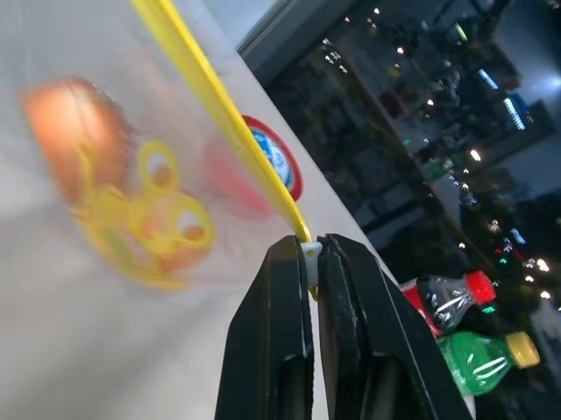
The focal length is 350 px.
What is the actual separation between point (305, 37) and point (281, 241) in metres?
0.834

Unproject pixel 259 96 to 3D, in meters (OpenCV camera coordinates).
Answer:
(-0.031, -0.203, 0.611)

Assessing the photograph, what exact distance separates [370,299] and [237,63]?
0.613m

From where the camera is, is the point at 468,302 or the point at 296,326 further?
the point at 468,302

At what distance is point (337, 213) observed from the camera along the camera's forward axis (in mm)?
615

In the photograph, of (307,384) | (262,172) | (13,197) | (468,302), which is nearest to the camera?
(307,384)

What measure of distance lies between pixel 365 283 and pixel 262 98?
0.590 metres

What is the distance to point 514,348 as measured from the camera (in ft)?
1.199

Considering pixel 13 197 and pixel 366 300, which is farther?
pixel 13 197

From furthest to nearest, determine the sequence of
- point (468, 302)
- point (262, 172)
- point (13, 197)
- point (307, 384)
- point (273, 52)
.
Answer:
point (273, 52) → point (468, 302) → point (13, 197) → point (262, 172) → point (307, 384)

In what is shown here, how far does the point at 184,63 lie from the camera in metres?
0.076

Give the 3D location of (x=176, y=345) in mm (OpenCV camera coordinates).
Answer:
(-68, 91, 232)

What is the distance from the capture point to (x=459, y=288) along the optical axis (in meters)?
0.385

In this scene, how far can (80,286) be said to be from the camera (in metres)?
0.205

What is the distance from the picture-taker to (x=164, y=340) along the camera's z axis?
227 mm

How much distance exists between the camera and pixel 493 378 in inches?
14.58

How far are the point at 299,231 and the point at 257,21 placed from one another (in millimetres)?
777

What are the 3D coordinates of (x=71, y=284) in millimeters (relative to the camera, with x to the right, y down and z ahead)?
(-122, 44, 202)

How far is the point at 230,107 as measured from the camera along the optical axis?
0.077 m

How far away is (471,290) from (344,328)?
38.3cm

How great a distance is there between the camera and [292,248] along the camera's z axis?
0.085m

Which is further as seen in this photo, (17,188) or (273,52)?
(273,52)

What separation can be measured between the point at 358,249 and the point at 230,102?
0.046m
